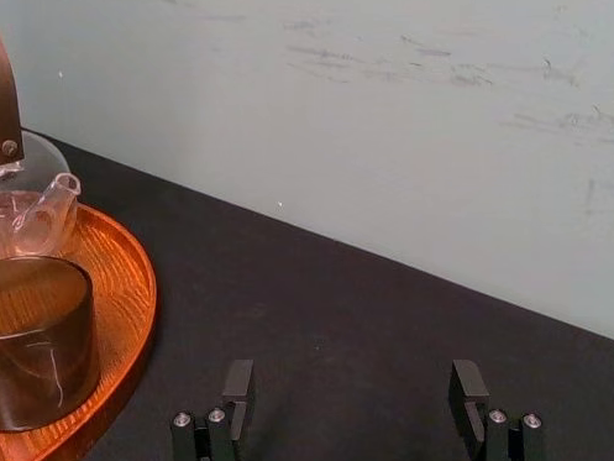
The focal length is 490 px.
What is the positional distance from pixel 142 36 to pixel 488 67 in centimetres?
33.0

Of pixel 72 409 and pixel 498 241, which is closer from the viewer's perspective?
pixel 72 409

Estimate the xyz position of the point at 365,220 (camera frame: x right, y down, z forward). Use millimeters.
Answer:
(53, -9, 440)

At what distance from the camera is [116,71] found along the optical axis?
513 mm

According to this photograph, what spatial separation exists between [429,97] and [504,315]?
7.20 inches

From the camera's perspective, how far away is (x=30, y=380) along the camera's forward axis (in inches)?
9.00

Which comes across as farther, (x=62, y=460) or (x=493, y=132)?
(x=493, y=132)

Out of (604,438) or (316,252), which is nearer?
(604,438)

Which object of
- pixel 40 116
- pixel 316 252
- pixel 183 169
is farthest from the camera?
pixel 40 116

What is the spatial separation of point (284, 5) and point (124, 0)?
7.00 inches

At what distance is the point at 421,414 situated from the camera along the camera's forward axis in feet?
0.92

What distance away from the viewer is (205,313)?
13.35 inches

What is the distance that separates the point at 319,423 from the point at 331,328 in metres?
0.08

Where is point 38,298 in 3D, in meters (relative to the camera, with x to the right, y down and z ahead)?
(-0.143, 0.036, 0.268)

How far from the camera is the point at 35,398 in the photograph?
23.4 cm

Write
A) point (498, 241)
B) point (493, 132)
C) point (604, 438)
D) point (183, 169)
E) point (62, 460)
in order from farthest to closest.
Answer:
1. point (183, 169)
2. point (498, 241)
3. point (493, 132)
4. point (604, 438)
5. point (62, 460)

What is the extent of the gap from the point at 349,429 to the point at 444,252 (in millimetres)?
199

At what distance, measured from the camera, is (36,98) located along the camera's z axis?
585mm

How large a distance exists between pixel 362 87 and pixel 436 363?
0.740 feet

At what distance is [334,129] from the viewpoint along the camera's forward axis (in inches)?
16.65

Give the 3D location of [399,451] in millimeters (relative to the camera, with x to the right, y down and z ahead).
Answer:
(49, 118, 256)

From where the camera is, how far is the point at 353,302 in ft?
1.22

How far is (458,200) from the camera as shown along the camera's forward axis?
39.4 cm
